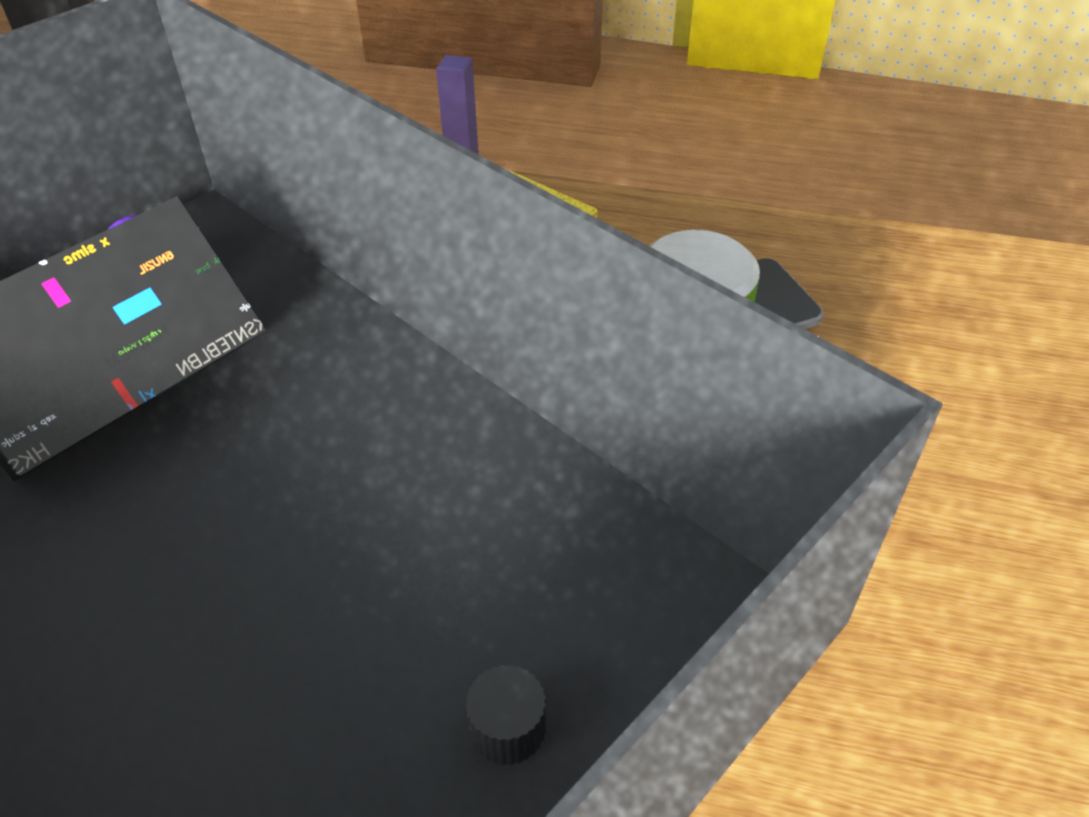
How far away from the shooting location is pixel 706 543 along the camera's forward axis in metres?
0.54

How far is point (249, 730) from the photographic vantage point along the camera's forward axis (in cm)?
46.3

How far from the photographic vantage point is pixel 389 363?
63.9cm

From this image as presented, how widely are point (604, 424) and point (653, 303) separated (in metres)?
0.11

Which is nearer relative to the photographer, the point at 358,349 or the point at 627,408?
the point at 627,408

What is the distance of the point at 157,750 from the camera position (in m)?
0.46

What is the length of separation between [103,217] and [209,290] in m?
0.21

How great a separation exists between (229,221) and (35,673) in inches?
15.37

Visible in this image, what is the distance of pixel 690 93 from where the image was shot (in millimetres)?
2700

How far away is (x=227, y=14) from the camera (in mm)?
3075

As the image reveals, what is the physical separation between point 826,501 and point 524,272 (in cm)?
20.5

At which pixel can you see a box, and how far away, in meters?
(111,331), 0.549 meters

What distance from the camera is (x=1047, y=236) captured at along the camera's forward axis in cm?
222.8

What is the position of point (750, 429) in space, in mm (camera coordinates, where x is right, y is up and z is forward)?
(101, -11, 466)

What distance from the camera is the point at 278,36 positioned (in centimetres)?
296.6

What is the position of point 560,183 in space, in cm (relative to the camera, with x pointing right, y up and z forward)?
(1.3, 18.7, 78.9)

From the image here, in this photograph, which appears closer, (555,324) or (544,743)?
(544,743)

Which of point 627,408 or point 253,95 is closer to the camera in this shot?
point 627,408
